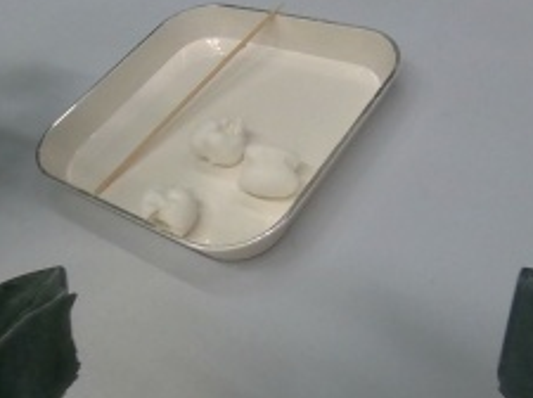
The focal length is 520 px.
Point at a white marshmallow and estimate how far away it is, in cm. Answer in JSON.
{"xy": [169, 207], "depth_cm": 22.7}
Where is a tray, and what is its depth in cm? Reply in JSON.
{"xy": [302, 84], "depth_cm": 27.3}
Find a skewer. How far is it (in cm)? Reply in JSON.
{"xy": [124, 167], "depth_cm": 26.6}
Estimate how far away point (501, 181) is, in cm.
21.1
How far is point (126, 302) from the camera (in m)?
0.22
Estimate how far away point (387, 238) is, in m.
0.21
